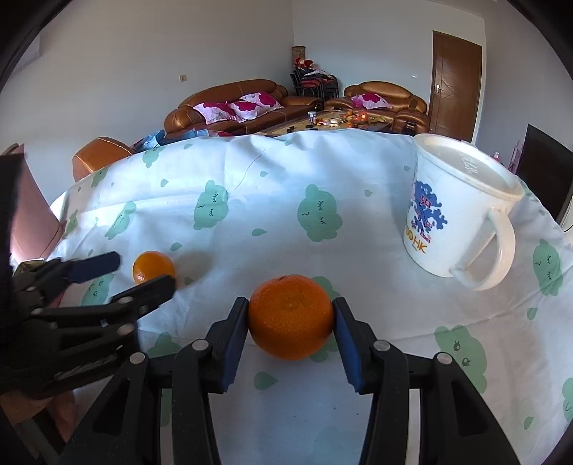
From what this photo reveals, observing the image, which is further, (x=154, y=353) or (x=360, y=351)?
(x=154, y=353)

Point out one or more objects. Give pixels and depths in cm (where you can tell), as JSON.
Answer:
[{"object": "white lidded mug", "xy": [455, 215], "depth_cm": 11.3}, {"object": "pink jug", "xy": [25, 215]}]

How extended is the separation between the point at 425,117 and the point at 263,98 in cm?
220.8

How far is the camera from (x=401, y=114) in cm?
225.4

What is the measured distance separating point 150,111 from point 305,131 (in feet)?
8.55

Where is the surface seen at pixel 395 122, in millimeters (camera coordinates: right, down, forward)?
(1376, -1604, 2272)

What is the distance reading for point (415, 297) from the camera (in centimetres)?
14.4

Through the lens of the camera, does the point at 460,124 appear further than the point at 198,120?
Yes

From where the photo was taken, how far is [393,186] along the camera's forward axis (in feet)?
0.70

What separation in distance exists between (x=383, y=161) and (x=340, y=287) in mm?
154

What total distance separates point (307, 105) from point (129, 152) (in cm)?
254.4

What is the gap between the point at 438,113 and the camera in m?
2.53

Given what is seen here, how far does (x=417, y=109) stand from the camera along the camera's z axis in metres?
2.36

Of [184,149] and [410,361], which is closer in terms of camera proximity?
[410,361]

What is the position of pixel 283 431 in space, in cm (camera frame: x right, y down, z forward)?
(-0.3, 10.1, 8.8)

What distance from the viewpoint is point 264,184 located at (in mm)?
232

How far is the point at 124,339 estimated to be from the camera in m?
0.07

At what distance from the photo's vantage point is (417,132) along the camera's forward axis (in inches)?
87.44
